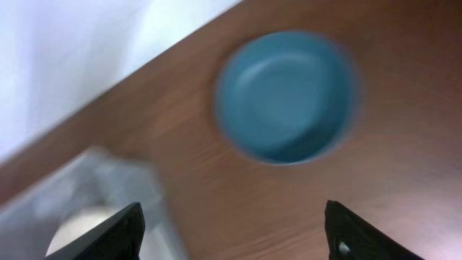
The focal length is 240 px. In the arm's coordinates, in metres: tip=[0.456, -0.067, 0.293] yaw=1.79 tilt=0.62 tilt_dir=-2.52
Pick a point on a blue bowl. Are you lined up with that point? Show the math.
Blue bowl: at (286, 97)
Where the gripper would land, going straight down: (279, 174)
Gap right in the picture ≈ 0.014 m
Gap up in the picture ≈ 0.128 m
Picture right, in the arm's axes = (cos(yaw), sin(yaw)) = (cos(1.79), sin(1.79)) = (-0.217, 0.976)
Picture up, in the arm's axes = (-sin(yaw), cos(yaw)) = (-0.976, -0.217)
Move = gap right · picture right + gap up · picture up = 0.014 · (-0.217, 0.976) + 0.128 · (-0.976, -0.217) = (-0.128, -0.014) m
Goal = tip + move = (0.456, -0.067) + (-0.128, -0.014) = (0.328, -0.081) m
Length of the move = √((-0.128)² + (-0.014)²) = 0.129 m
Lined up (within 0.02 m)? 0.129 ≥ 0.02, so no
